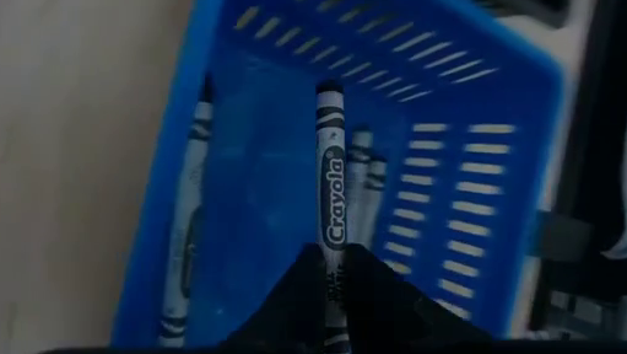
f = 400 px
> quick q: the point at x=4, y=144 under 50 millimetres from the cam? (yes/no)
no
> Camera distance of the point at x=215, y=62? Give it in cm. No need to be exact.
13 centimetres
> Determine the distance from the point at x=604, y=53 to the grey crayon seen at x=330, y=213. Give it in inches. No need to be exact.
9 inches
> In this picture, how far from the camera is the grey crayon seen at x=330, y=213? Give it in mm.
101 millimetres
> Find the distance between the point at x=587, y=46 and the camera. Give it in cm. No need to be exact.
24 centimetres
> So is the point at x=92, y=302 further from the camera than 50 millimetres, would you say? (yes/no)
yes
